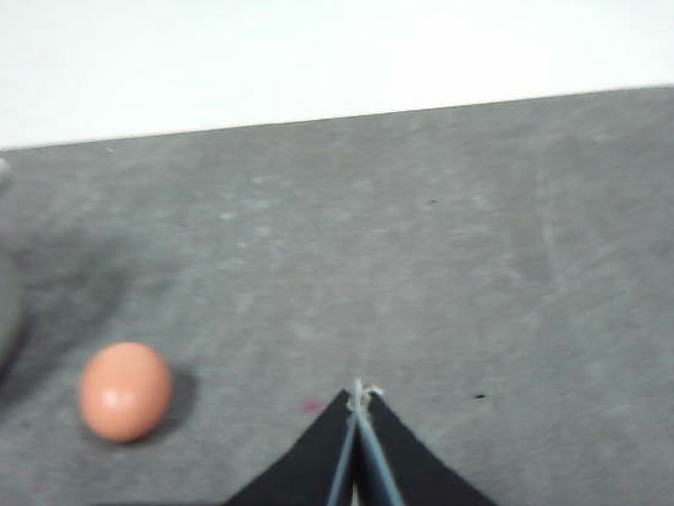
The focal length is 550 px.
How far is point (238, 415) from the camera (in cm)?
29.8
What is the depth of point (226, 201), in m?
0.532
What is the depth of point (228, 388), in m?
0.315
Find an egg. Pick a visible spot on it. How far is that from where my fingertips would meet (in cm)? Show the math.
Where the fingertips would meet: at (362, 401), depth ≈ 13.4 cm
Egg: at (124, 390), depth ≈ 27.2 cm
Ahead = object depth - fingertip depth = 27.2 - 13.4 = 13.8 cm
Right of the fingertips ≈ -11.6 cm
Down from the fingertips ≈ 2.1 cm
Distance = sqrt(ahead^2 + right^2 + down^2) = sqrt(13.8^2 + (-11.6)^2 + 2.1^2) = 18.1 cm
